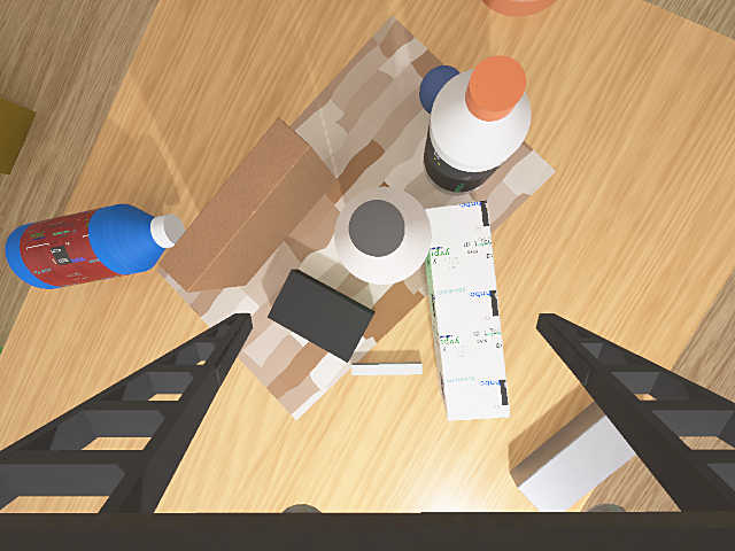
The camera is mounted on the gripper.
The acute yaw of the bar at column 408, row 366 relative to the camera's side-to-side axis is 3°.
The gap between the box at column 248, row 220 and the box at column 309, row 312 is 3.0 centimetres.
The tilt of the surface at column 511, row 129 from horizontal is 54°.
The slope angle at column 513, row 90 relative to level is 0°.
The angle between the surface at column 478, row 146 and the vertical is 36°.
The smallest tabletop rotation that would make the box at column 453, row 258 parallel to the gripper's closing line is 83°.
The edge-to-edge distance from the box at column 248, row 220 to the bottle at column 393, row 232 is 5.0 centimetres.
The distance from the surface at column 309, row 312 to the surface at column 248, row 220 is 10.9 centimetres.
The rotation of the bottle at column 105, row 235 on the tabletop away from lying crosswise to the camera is 10°.
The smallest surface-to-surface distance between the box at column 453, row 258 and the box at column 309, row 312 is 5.3 centimetres.
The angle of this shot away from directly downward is 6°.
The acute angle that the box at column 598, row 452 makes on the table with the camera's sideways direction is 44°.
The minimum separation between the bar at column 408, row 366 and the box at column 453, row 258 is 1.4 centimetres.
